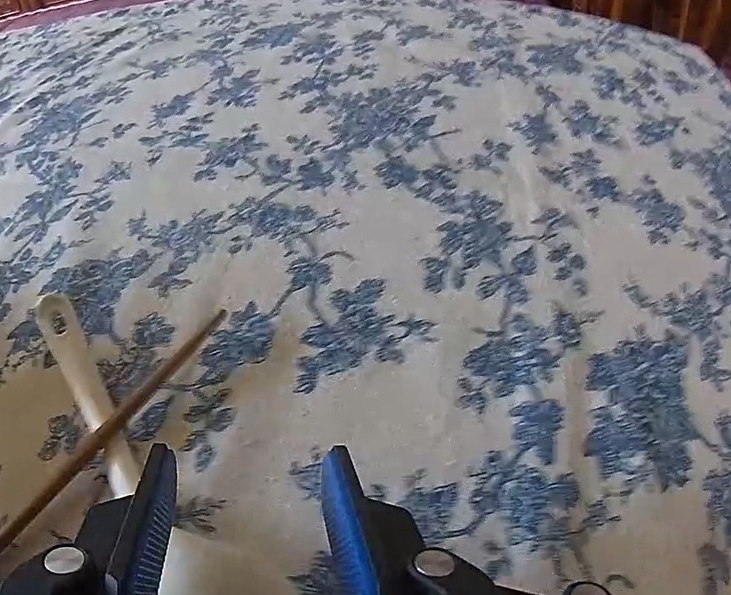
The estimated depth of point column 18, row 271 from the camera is 21.5 centimetres.
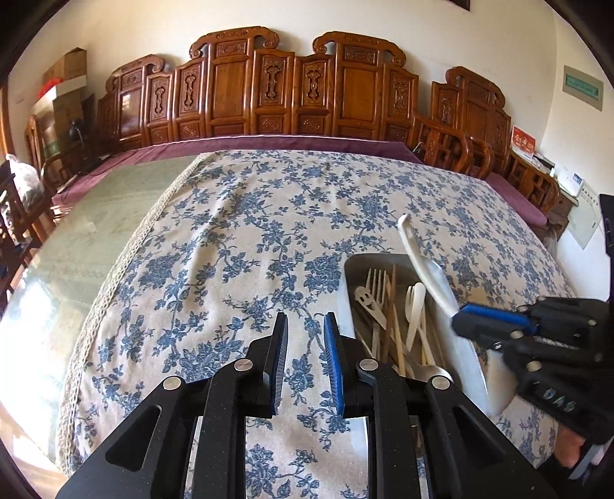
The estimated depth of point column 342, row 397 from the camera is 6.9 centimetres.
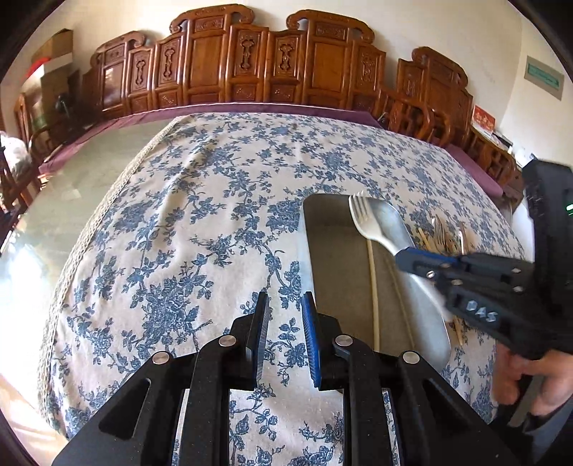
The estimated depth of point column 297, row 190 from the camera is 33.8 centimetres.
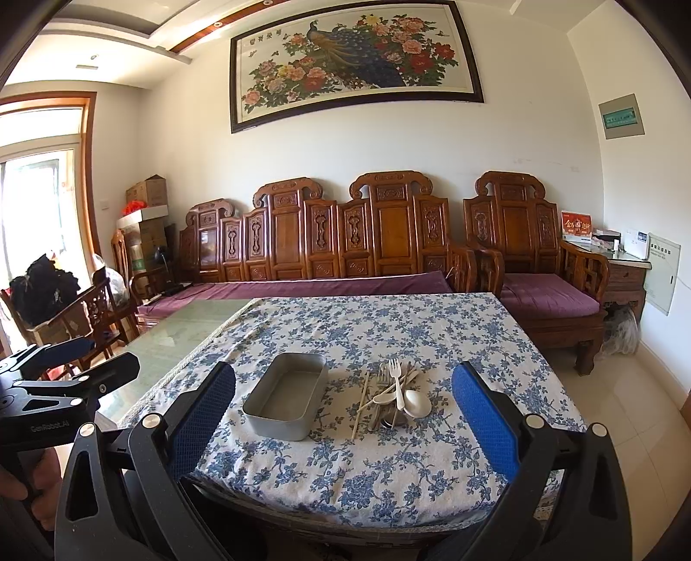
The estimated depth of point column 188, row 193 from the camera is 188.9 centimetres.
